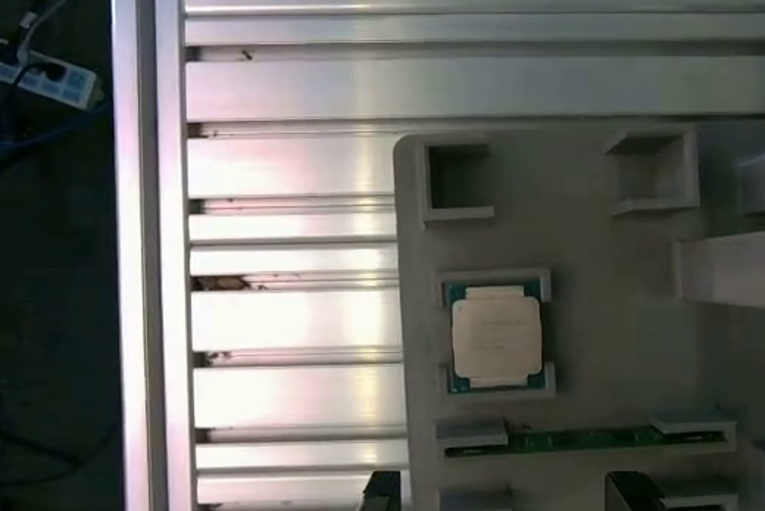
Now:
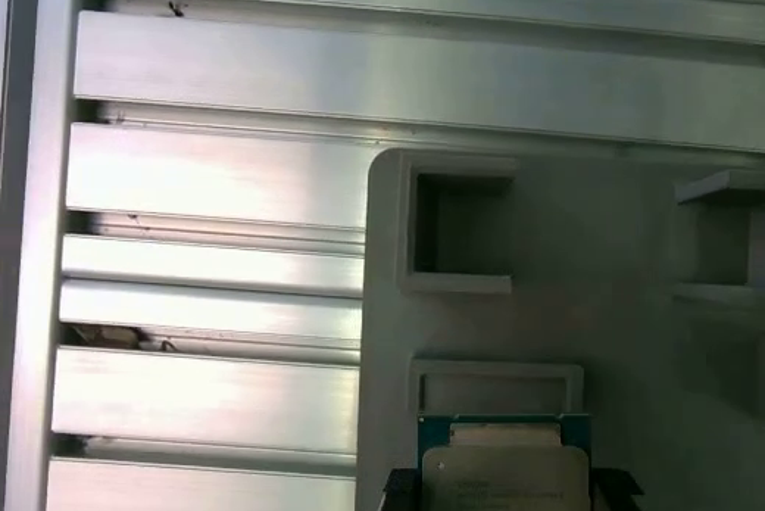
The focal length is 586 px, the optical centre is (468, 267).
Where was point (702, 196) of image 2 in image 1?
[616, 146]
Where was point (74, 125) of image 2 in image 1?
[188, 140]
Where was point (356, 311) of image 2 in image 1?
[393, 249]
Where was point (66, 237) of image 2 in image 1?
[190, 217]
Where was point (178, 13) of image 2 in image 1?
[249, 57]
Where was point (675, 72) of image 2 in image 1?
[596, 65]
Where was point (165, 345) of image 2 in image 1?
[260, 287]
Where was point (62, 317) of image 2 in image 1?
[192, 272]
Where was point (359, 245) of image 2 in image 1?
[391, 204]
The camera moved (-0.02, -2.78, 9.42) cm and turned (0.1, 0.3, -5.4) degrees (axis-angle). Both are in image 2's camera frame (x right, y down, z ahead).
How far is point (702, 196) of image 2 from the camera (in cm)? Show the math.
In image 1: (616, 146)
Lens distortion: small
Corrected for the turn = (616, 146) rotated by (-0.1, -0.3, 5.4) degrees = (623, 162)
Parallax in x = 623 − 702 = -79 px
Pixels from centre = 623 − 468 = 155 px
Depth = (focal length × move right − pixels from centre × move ahead) ÷ parallax = (586 × (-0.02) − 155 × 9.42) ÷ (-79) = (-11.72 − 1460.1) ÷ (-79) = -1471.82 ÷ (-79) = 18.6 cm
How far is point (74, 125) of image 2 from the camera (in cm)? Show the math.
In image 1: (188, 140)
Lens distortion: small
Corrected for the turn = (188, 140) rotated by (-0.1, -0.3, 5.4) degrees = (198, 115)
Parallax in x = 198 − 74 = 124 px
Pixels from centre = 198 − 468 = -270 px
Depth = (focal length × move right − pixels from centre × move ahead) ÷ parallax = (586 × (-0.02) − (-270) × 9.42) ÷ 124 = (-11.72 − (-2543.4)) ÷ 124 = 2531.68 ÷ 124 = 20.4 cm
